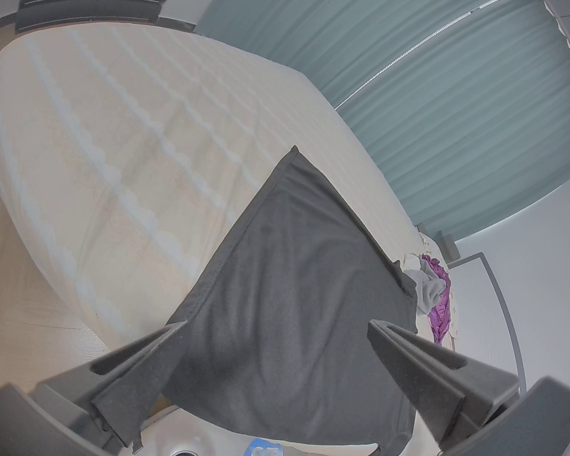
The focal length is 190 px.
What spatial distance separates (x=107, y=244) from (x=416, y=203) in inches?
79.22

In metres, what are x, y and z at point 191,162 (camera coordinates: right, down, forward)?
(-0.108, -0.077, 0.205)

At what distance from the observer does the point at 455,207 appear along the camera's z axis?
1.452 m

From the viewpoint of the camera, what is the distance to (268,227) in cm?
24.6

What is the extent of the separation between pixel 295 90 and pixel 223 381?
0.935 metres

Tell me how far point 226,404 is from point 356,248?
0.355 metres

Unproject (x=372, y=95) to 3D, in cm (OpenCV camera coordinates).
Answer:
(68.1, -102.8, 125.6)

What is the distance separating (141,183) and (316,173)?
1.066 feet

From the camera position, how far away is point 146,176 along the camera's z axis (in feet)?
0.524

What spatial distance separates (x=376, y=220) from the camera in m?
0.620

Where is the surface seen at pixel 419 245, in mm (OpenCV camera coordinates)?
(920, 119, 1170)

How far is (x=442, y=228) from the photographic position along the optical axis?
5.335ft

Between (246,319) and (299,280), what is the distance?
9.0cm

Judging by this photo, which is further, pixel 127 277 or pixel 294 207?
pixel 294 207

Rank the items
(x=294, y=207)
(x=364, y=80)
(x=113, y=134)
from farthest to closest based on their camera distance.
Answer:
(x=364, y=80) > (x=294, y=207) > (x=113, y=134)

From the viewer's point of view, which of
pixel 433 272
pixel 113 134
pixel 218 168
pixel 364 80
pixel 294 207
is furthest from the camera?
pixel 364 80

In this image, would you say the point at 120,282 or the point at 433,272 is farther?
the point at 433,272

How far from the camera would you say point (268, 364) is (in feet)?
0.536

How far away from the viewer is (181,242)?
0.538ft

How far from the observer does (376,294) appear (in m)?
0.384

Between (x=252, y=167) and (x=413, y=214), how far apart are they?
1879 millimetres

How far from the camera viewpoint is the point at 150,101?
19.1cm

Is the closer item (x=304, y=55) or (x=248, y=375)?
(x=248, y=375)
